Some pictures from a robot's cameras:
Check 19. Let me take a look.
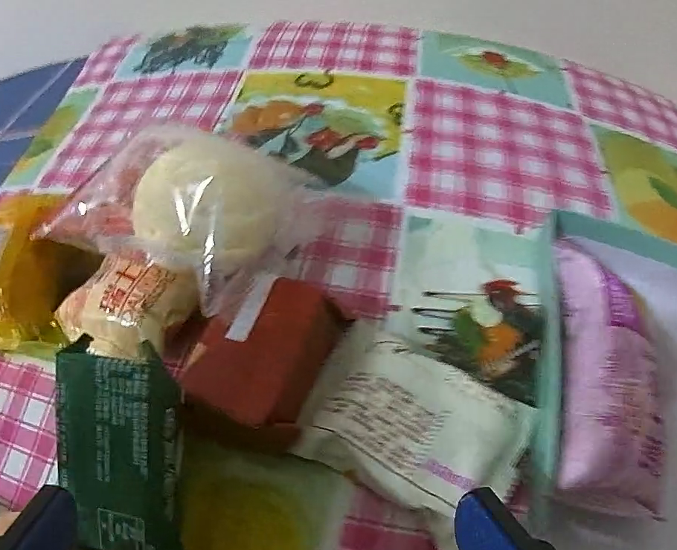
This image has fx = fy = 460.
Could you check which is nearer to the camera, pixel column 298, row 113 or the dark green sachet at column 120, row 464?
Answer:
Closer: the dark green sachet at column 120, row 464
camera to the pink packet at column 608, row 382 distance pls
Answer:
The camera is 126 mm from the pink packet at column 608, row 382.
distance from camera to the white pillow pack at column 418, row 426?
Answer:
146 mm, roughly.
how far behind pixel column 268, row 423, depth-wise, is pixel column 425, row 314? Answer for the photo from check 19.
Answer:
Pixel column 425, row 314 is farther by 53 mm.
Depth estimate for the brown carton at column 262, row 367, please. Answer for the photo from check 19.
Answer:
Depth: 153 mm.
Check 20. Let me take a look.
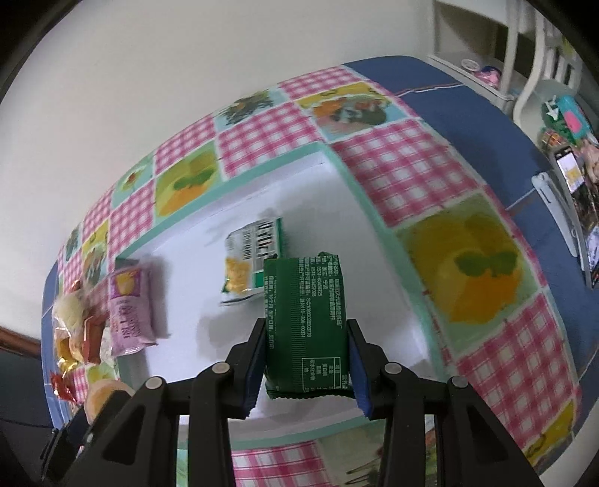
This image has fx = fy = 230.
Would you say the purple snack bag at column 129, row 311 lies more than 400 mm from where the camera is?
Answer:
No.
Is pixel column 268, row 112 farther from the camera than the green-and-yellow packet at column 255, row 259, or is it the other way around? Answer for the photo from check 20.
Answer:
The more distant is pixel column 268, row 112.
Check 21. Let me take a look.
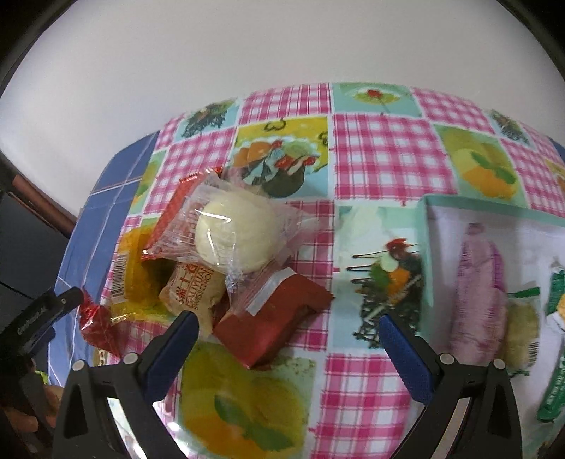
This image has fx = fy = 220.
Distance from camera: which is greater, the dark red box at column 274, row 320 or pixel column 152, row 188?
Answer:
Pixel column 152, row 188, it's more distant.
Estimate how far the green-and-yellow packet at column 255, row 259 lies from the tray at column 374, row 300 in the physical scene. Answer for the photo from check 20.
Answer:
Somewhere around 95 mm.
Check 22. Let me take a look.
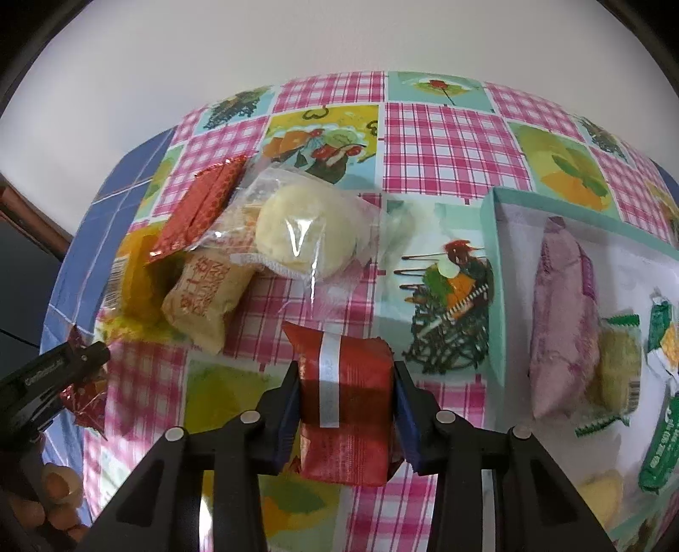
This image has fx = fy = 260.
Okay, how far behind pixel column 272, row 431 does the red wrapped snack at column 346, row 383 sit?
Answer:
Something like 26 mm.
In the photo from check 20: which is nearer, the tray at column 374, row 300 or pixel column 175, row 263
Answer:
The tray at column 374, row 300.
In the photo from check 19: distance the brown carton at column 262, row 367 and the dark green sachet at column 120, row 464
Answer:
Looks like 58 mm.
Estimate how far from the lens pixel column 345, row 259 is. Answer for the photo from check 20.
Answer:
183 mm or so.
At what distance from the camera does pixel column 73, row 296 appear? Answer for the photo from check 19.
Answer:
I'd say 172 mm.
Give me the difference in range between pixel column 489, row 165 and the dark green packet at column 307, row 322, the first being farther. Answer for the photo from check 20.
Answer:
That's about 77 mm.
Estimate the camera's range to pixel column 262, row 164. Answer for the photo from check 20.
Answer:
Looks like 211 mm.
